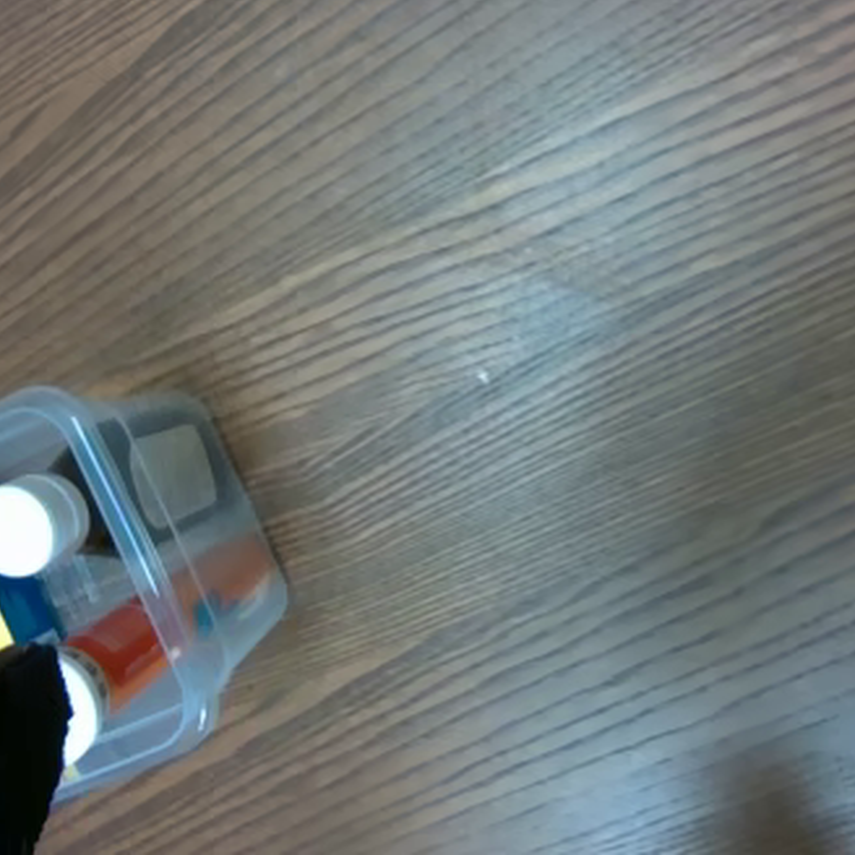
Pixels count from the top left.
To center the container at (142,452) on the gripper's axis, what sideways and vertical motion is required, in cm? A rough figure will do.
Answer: left by 12 cm; down by 8 cm
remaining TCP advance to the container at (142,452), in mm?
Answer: 195 mm
